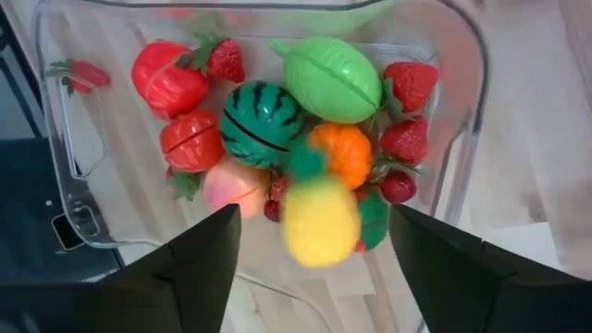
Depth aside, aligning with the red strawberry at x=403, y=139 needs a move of 58 mm to the right and 5 mm up.
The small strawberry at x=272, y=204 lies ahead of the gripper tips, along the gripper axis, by 122 mm.
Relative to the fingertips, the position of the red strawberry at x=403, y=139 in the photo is higher.
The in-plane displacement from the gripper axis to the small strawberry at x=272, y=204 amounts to 30 mm to the left and 59 mm down.
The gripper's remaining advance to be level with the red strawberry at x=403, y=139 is 89 mm.
